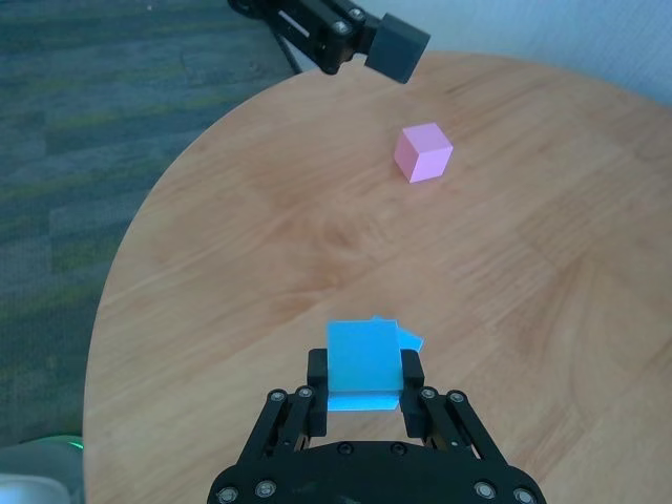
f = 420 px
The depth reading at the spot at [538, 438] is 229 mm.
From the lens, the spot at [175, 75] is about 1544 mm away.
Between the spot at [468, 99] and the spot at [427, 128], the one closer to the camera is the spot at [427, 128].
